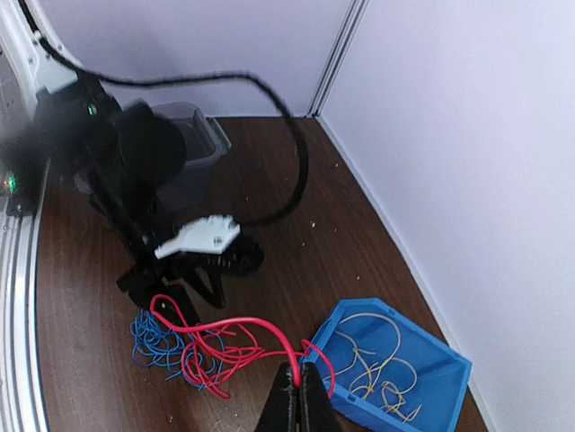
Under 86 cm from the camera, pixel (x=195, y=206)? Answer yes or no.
yes
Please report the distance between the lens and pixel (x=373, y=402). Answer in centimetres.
41.3
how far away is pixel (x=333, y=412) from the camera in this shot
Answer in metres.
0.063
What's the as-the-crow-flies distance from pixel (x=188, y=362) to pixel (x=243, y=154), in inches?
18.0
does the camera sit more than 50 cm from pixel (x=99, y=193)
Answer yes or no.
no
